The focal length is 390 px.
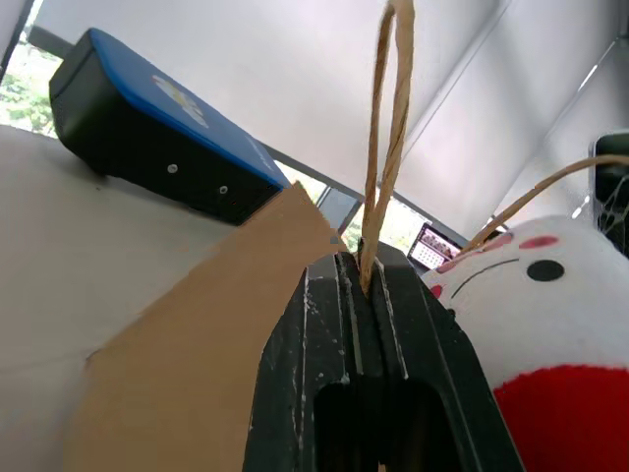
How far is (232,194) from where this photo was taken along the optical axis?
1.891ft

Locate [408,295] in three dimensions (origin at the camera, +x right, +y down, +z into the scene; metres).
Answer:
(0.017, 0.011, 0.069)

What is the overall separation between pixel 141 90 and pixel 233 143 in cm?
16.4

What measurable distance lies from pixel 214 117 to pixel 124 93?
0.677 ft

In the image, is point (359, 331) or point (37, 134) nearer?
point (359, 331)

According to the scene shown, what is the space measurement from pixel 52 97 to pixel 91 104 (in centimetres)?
9.4

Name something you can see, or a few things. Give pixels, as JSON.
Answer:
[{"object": "tan loop handle", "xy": [385, 128]}]

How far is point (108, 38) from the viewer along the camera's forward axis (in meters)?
0.47

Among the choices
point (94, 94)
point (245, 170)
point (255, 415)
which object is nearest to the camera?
point (255, 415)

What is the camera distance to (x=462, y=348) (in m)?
0.06

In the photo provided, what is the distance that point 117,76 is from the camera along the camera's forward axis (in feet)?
1.36

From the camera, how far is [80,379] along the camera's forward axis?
22.9 centimetres

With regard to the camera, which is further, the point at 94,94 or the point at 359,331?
the point at 94,94

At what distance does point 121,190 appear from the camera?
509 mm

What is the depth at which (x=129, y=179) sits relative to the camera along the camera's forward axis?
1.583 feet

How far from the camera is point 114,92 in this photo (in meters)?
0.41

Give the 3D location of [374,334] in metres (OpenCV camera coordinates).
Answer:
(0.010, 0.016, 0.065)
